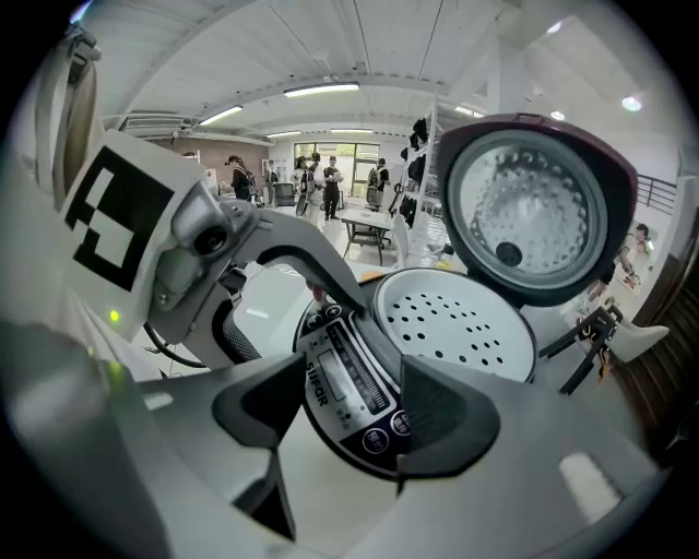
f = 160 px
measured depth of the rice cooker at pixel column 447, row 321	23.9cm
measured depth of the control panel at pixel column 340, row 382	10.3cm
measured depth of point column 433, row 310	26.0cm
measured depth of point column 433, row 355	18.6cm
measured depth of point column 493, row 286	25.8cm
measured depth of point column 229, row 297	8.9cm
